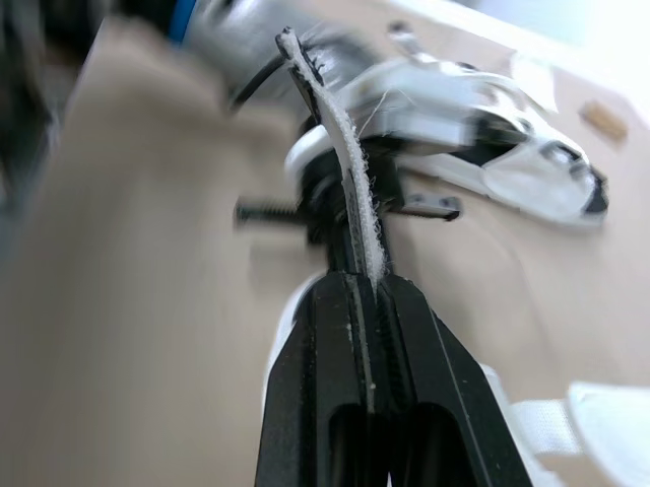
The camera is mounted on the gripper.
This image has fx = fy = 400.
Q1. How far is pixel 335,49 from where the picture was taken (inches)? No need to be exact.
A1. It's roughly 9 in from the lens.

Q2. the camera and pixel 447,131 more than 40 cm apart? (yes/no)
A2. No.

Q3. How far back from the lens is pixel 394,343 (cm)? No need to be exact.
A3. About 7 cm from the camera.

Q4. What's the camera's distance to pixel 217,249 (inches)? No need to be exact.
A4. That's 9 in.

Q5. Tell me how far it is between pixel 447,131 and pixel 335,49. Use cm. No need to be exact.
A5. About 10 cm.

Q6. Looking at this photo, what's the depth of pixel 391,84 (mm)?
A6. About 150 mm from the camera.

